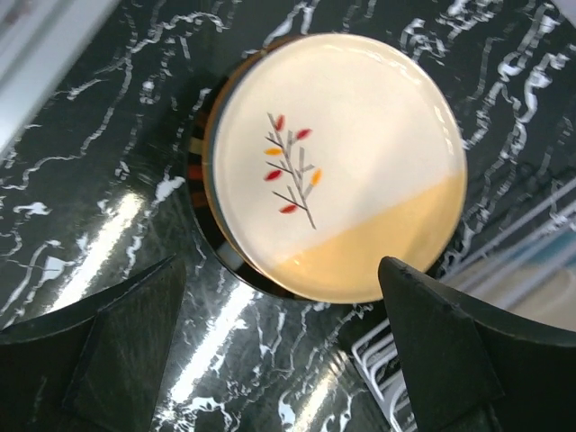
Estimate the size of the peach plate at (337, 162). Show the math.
Physical size ≈ 20.6 cm
Opposite edges: (334, 33), (334, 302)
Apparent size = 302 - 33 = 269 px
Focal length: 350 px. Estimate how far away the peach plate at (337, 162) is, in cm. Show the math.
Distance from the camera = focal length × physical size / apparent size = 350 × 20.6 / 269 = 26.8 cm
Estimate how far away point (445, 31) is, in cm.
35.5
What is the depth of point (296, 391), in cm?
33.7
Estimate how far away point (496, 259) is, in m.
0.333
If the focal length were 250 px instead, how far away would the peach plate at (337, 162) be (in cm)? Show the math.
Distance from the camera = focal length × physical size / apparent size = 250 × 20.6 / 269 = 19.1 cm
